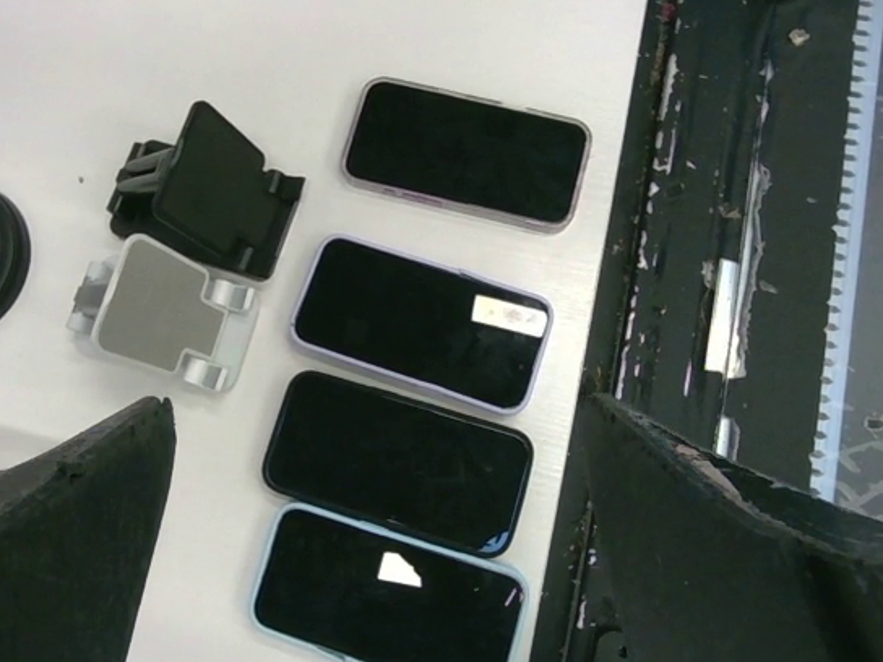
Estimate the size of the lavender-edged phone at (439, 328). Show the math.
Actual size ≈ 14.7 cm
Edges: (308, 284), (537, 361)
Size in the image = √((537 − 308)² + (361 − 284)²) = 242 px
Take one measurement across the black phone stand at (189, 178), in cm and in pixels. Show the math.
Actual size ≈ 10.4 cm
Edges: (129, 158), (292, 213)
Size in the image = √((292 − 129)² + (213 − 158)²) = 172 px
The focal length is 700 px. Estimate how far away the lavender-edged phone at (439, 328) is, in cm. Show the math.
Depth = focal length × actual size / size in the image = 700 × 14.7 / 242 = 42.5 cm
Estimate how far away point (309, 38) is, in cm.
48.0
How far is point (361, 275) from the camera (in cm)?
43.4
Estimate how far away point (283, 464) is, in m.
0.42
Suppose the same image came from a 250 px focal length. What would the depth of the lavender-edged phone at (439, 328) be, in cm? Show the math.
Depth = focal length × actual size / size in the image = 250 × 14.7 / 242 = 15.2 cm
